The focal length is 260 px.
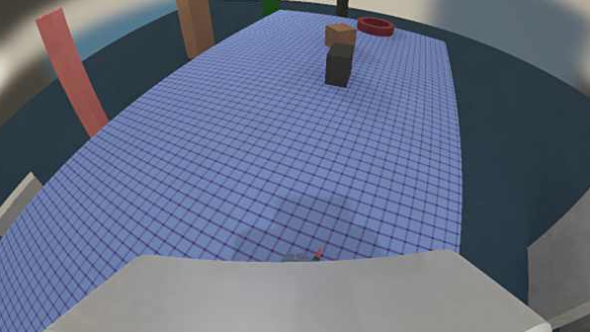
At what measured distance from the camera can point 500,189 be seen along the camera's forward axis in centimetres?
140.0

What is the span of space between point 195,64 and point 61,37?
857 mm

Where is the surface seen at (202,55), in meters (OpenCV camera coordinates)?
(-0.210, -0.250, 0.538)

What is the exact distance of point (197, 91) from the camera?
0.430 m

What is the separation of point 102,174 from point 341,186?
0.320m

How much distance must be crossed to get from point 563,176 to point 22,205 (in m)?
3.968

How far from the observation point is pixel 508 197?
53.28 inches

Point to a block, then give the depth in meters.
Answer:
[339,64], 0.402 meters

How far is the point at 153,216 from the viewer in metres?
0.260

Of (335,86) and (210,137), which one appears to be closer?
(210,137)

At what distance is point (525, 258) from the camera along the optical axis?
1.058 metres

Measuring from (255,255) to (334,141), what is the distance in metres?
0.178

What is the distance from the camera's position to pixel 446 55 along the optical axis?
0.565 meters

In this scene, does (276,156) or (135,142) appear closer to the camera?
(276,156)

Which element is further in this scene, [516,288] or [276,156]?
[516,288]

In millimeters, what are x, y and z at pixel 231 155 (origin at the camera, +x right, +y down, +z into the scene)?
(-79, -13, 323)

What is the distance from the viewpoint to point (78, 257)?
0.216 meters

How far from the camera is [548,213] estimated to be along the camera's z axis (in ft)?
4.041
